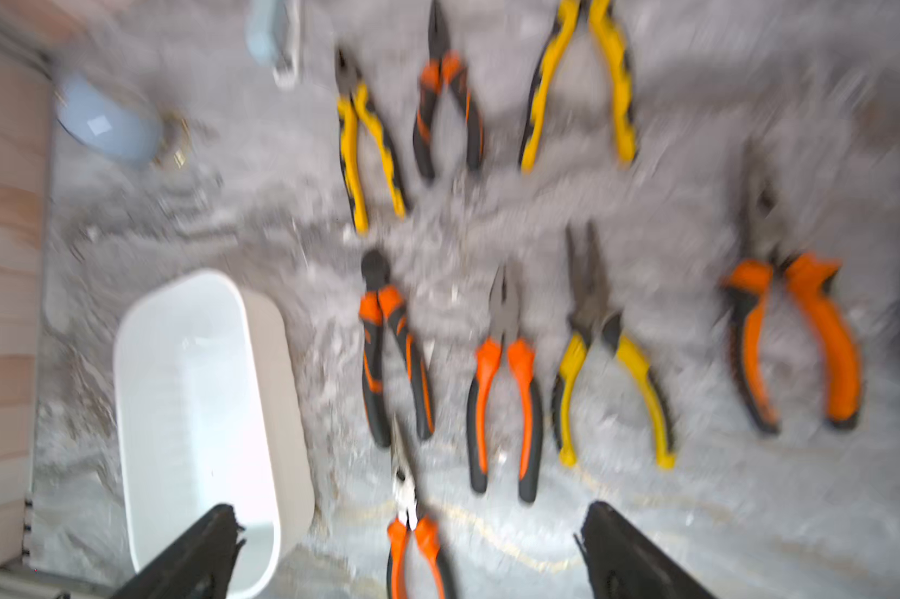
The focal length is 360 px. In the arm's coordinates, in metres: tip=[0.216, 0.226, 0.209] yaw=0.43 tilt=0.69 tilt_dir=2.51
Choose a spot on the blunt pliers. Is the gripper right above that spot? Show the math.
Blunt pliers: at (356, 107)
Where the gripper would land: (513, 422)
Offset right in the image ≈ -0.130 m
Offset up in the image ≈ 0.260 m
Image right, in the arm's axes = (cos(yaw), sin(yaw)) = (cos(0.43), sin(0.43)) = (0.909, 0.417)
Image up, in the arm's axes = (-sin(yaw), cos(yaw)) = (-0.417, 0.909)
Move = offset right × image right + offset up × image up = -0.130 × (0.909, 0.417) + 0.260 × (-0.417, 0.909) = (-0.227, 0.182) m
New position = tip + move = (0.216, 0.226) + (-0.227, 0.182) = (-0.011, 0.408) m
Distance to move = √((-0.227)² + 0.182²) = 0.291 m
Lined up (within 0.02 m)? 0.291 ≥ 0.02, so no
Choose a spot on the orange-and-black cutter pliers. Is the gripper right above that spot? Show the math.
Orange-and-black cutter pliers: at (772, 253)
Where the gripper would land: (513, 422)
Offset right in the image ≈ 0.158 m
Offset up in the image ≈ 0.104 m
Image right, in the arm's axes = (cos(yaw), sin(yaw)) = (cos(0.43), sin(0.43)) = (0.909, 0.417)
Image up, in the arm's axes = (-sin(yaw), cos(yaw)) = (-0.417, 0.909)
Move = offset right × image right + offset up × image up = 0.158 × (0.909, 0.417) + 0.104 × (-0.417, 0.909) = (0.100, 0.160) m
New position = tip + move = (0.216, 0.226) + (0.100, 0.160) = (0.316, 0.386) m
Distance to move = √(0.100² + 0.160²) = 0.189 m
Lined up (within 0.02 m)? 0.189 ≥ 0.02, so no
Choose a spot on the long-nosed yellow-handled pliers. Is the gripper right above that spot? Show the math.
Long-nosed yellow-handled pliers: at (595, 319)
Where the gripper would land: (513, 422)
Offset right in the image ≈ 0.059 m
Offset up in the image ≈ 0.071 m
Image right, in the arm's axes = (cos(yaw), sin(yaw)) = (cos(0.43), sin(0.43)) = (0.909, 0.417)
Image up, in the arm's axes = (-sin(yaw), cos(yaw)) = (-0.417, 0.909)
Move = offset right × image right + offset up × image up = 0.059 × (0.909, 0.417) + 0.071 × (-0.417, 0.909) = (0.024, 0.089) m
New position = tip + move = (0.216, 0.226) + (0.024, 0.089) = (0.240, 0.315) m
Distance to move = √(0.024² + 0.089²) = 0.092 m
Lined up (within 0.02 m)? 0.092 ≥ 0.02, so no
